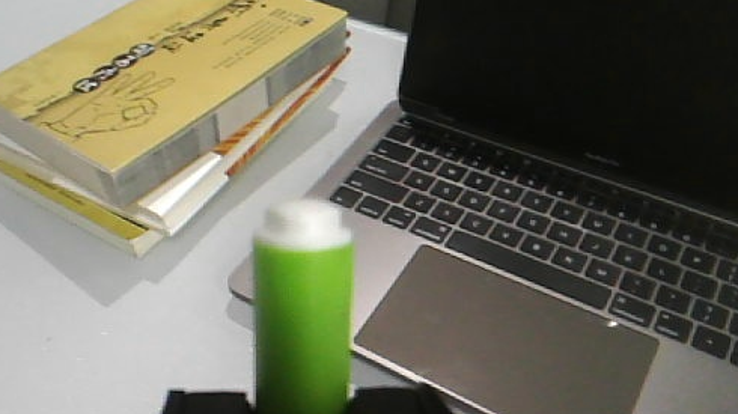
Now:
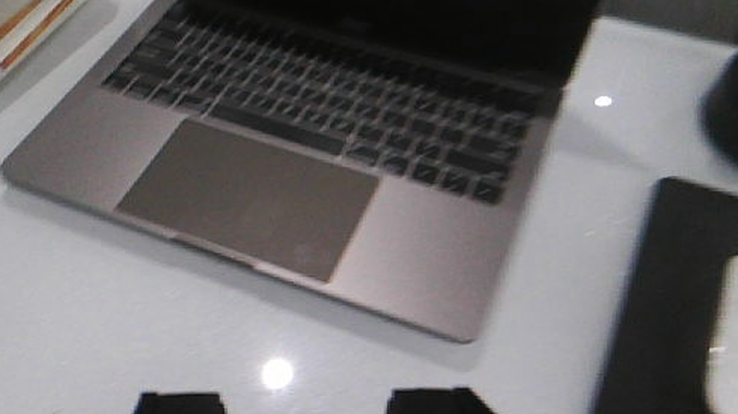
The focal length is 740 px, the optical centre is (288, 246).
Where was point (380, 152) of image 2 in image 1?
[652, 311]
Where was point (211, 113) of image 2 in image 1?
[450, 242]
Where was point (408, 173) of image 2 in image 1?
[690, 341]
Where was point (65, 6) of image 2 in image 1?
[291, 115]
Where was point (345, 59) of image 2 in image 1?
[595, 196]
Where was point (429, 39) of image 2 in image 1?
[695, 184]
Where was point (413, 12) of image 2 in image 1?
[681, 154]
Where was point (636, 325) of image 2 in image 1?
out of view
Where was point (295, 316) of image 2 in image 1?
out of view
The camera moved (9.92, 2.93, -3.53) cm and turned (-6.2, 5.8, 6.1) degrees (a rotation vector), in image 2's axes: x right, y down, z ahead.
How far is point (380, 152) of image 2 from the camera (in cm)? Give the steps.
In image 1: (652, 311)
Lens distortion: small
Corrected for the turn = (652, 311) rotated by (6.2, -5.8, -6.1) degrees = (563, 196)
Parallax in x = 563 − 380 = 183 px
Pixels from centre = 563 − 288 = 275 px
Depth = (focal length × move right − pixels from centre × move ahead) ÷ parallax = (740 × 9.92 − 275 × (-3.53)) ÷ 183 = (7340.8 − (-970.75)) ÷ 183 = 8311.55 ÷ 183 = 45.4 cm
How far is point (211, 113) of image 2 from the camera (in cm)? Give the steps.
In image 1: (450, 242)
Lens distortion: small
Corrected for the turn = (450, 242) rotated by (6.2, -5.8, -6.1) degrees = (368, 149)
Parallax in x = 368 − 211 = 157 px
Pixels from centre = 368 − 288 = 80 px
Depth = (focal length × move right − pixels from centre × move ahead) ÷ parallax = (740 × 9.92 − 80 × (-3.53)) ÷ 157 = (7340.8 − (-282.4)) ÷ 157 = 7623.2 ÷ 157 = 48.6 cm
